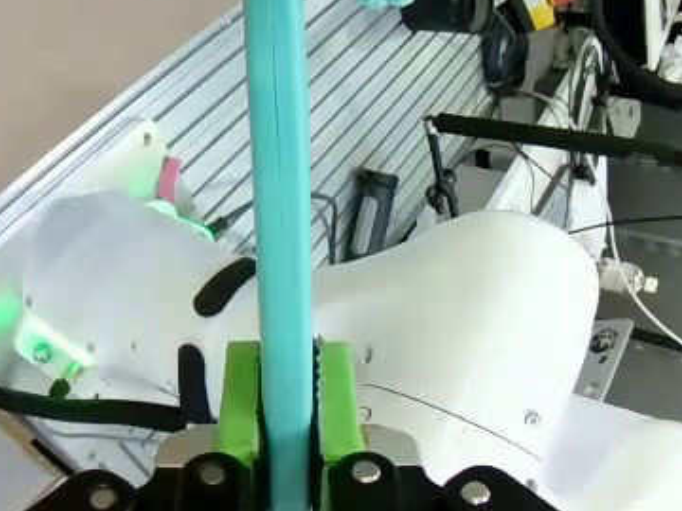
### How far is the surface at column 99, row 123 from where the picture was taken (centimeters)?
about 54.6 cm

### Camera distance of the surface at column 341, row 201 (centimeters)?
about 86.8 cm

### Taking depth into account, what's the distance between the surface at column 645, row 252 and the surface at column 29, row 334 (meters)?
about 3.280 m

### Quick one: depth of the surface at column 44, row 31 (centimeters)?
about 33.6 cm

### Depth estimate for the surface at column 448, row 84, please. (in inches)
about 40.4 in

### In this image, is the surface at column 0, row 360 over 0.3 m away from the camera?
yep

